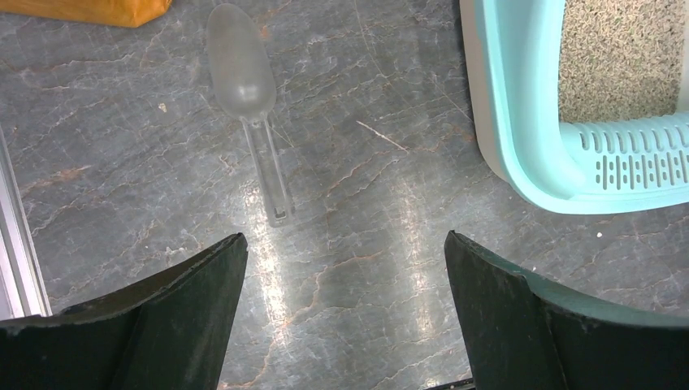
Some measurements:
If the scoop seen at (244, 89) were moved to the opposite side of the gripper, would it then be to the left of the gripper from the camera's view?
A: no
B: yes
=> A
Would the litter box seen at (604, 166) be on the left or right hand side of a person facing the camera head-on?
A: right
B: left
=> B
